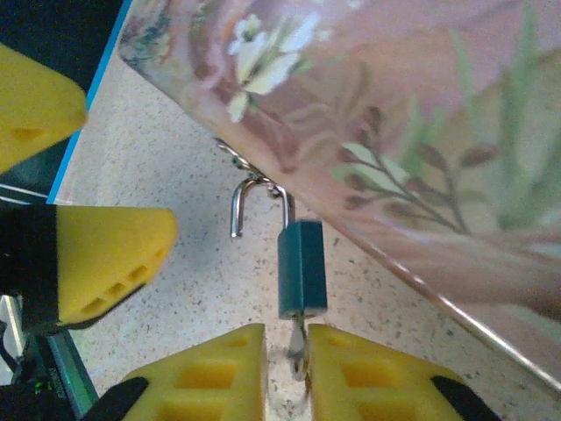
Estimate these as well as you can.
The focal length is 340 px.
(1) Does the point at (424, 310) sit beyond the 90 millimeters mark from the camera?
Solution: Yes.
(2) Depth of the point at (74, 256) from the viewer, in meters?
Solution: Its depth is about 0.16 meters.
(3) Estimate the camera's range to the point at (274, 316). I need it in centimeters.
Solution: Somewhere near 17 centimeters.
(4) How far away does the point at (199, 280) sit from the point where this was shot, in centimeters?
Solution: It's roughly 22 centimeters from the lens.
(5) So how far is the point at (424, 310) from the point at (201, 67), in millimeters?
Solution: It's about 118 millimeters.
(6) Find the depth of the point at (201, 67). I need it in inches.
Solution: I'd estimate 4 inches.
